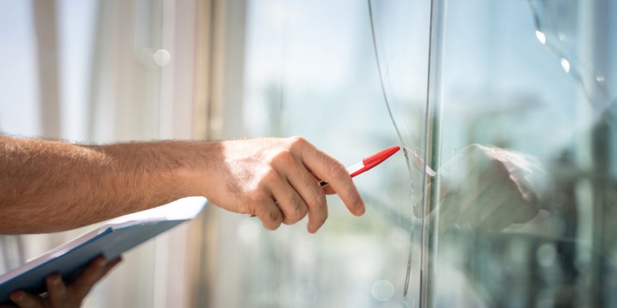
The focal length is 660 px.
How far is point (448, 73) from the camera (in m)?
0.595
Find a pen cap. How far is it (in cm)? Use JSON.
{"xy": [379, 157], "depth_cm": 56.9}
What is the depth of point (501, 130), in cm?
55.9
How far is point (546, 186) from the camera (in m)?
0.530
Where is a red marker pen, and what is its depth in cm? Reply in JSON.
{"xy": [366, 163], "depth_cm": 57.2}
